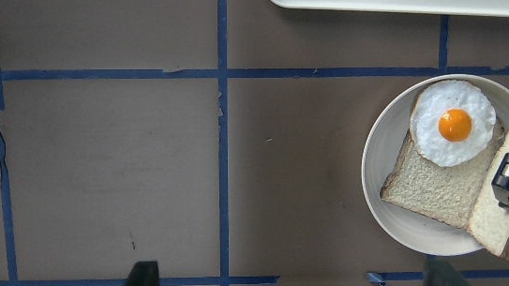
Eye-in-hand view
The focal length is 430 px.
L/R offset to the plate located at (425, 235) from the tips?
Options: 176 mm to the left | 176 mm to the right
176 mm to the right
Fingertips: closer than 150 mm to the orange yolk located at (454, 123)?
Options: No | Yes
No
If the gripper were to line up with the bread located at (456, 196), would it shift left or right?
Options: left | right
right
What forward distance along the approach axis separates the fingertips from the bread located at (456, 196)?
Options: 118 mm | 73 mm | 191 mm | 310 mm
310 mm
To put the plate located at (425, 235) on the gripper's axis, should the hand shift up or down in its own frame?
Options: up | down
down
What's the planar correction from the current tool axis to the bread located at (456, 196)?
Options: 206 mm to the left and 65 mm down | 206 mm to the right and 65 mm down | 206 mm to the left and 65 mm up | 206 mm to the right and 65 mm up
206 mm to the right and 65 mm down
